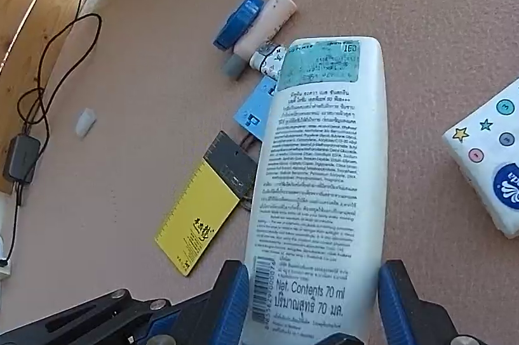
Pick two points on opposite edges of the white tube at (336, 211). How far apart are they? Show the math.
True size ≈ 4.4 cm
Endpoints: (252, 204), (384, 215)
Apparent size = √((384 − 252)² + (215 − 204)²) = 132 px
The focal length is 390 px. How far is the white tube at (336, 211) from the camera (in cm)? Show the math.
Depth = focal length × true size ÷ apparent size = 390 × 4.4 ÷ 132 = 13.0 cm
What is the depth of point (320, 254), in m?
0.118
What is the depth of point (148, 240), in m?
0.284
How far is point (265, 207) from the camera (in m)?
0.129
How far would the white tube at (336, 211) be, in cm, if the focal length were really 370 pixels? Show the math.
Depth = focal length × true size ÷ apparent size = 370 × 4.4 ÷ 132 = 12.3 cm
